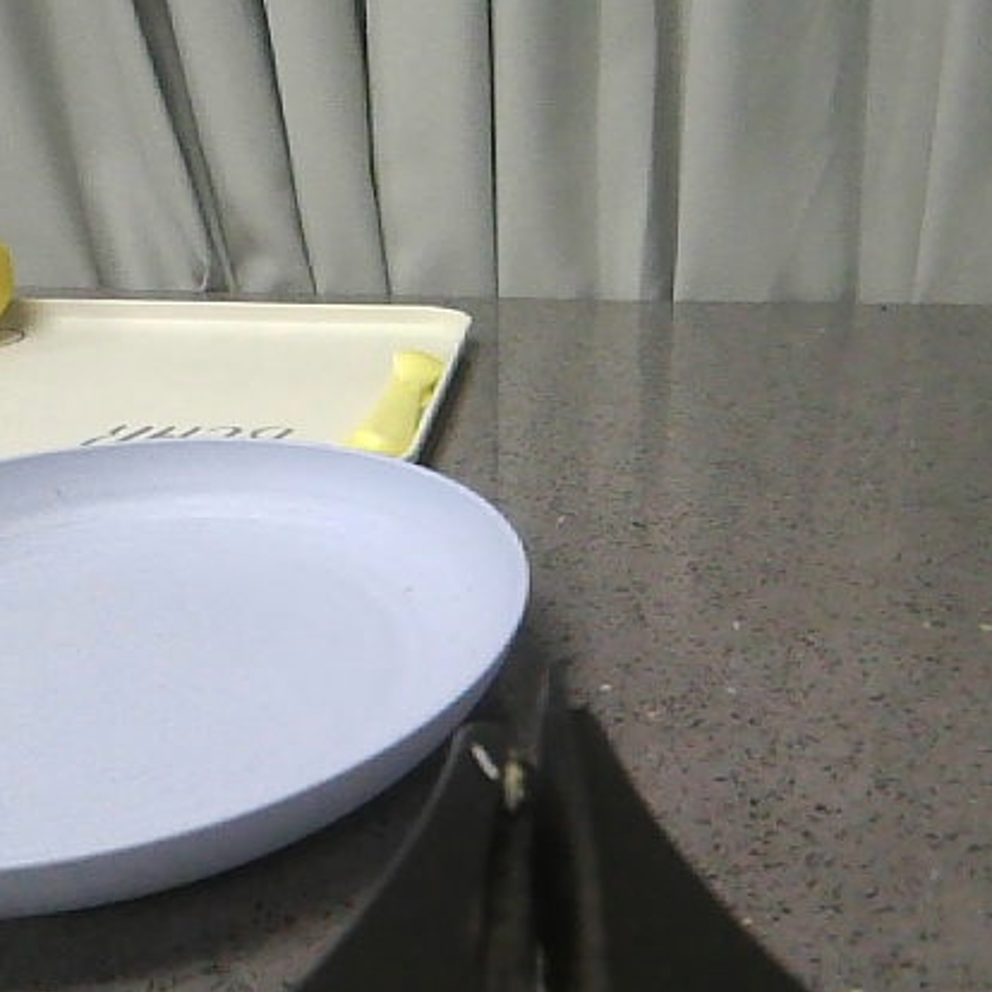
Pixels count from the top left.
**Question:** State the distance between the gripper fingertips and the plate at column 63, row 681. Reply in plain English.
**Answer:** I estimate 243 mm.

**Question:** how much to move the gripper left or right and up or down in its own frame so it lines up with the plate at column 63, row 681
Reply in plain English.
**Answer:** You'd move 126 mm left and 92 mm down.

